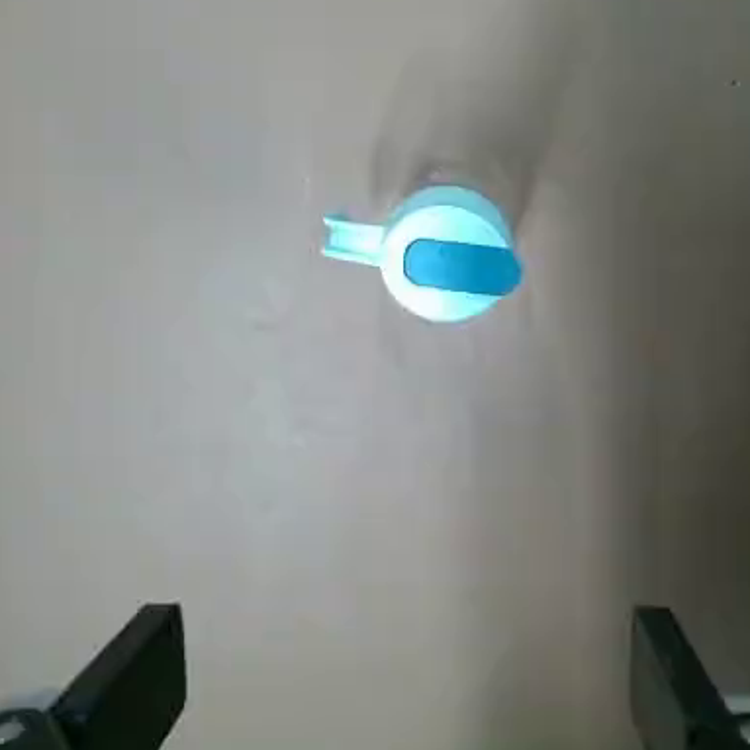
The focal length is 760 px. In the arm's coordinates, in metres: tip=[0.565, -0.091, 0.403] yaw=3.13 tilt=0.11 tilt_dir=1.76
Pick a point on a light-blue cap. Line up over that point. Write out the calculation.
Light-blue cap: pixel (445, 263)
Spot straight below the gripper: (438, 311)
Offset right in the picture ≈ 0.006 m
Offset up in the picture ≈ 0.053 m
Picture right, in the arm's axes = (cos(yaw), sin(yaw)) = (cos(3.13), sin(3.13)) = (-1.000, 0.012)
Picture up, in the arm's axes = (-sin(yaw), cos(yaw)) = (-0.012, -1.000)
Move = offset right * picture right + offset up * picture up = 0.006 * (-1.000, 0.012) + 0.053 * (-0.012, -1.000) = (-0.007, -0.053) m
Goal = tip + move = (0.565, -0.091) + (-0.007, -0.053) = (0.558, -0.144) m
Distance to move = sqrt((-0.007)^2 + (-0.053)^2) = 0.053 m
Lined up already (within 0.02 m)? 0.053 >= 0.02, so no
